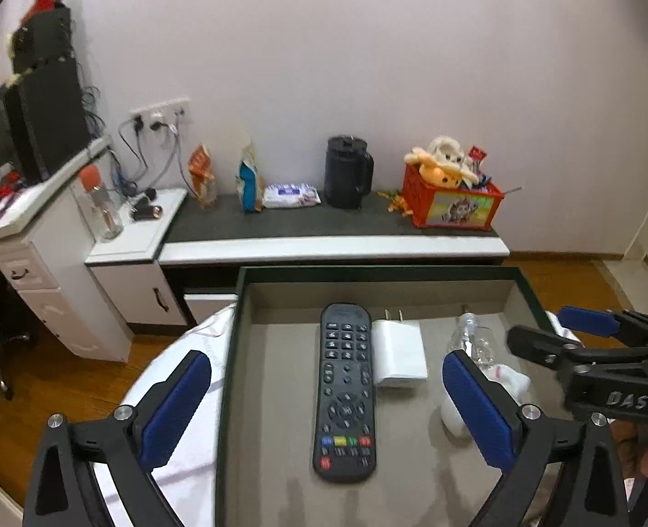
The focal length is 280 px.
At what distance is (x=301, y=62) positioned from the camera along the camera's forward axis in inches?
28.52

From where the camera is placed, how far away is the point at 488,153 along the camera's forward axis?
0.968 m

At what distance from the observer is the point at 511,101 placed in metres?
0.799

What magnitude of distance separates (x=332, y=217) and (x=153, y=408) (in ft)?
2.887

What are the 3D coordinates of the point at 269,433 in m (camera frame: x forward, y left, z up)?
(0.182, 0.042, -0.128)

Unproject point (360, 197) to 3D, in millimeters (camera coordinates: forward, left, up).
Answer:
(936, -124, 225)

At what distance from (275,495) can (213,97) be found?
1.004 metres

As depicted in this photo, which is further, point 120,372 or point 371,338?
point 120,372

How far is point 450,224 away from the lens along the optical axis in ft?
2.997

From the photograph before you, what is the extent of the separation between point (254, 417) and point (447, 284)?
0.687ft

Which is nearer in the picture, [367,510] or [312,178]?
[367,510]

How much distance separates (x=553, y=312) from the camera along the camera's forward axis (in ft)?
3.769

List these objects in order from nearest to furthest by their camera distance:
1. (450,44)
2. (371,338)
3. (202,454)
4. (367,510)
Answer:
(367,510) < (202,454) < (371,338) < (450,44)

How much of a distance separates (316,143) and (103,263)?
82.4 cm

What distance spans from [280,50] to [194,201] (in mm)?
620

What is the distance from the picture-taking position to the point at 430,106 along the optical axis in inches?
33.13

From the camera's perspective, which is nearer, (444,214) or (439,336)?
(439,336)

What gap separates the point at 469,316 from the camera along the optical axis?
0.237m

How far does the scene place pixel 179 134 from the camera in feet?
2.726

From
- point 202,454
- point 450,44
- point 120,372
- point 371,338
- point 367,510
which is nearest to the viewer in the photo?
point 367,510

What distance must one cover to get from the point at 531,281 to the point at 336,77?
4.789ft

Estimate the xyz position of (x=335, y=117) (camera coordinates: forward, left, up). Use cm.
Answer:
(86.4, -4.0, 49.4)

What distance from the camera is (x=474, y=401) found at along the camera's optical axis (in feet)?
0.254
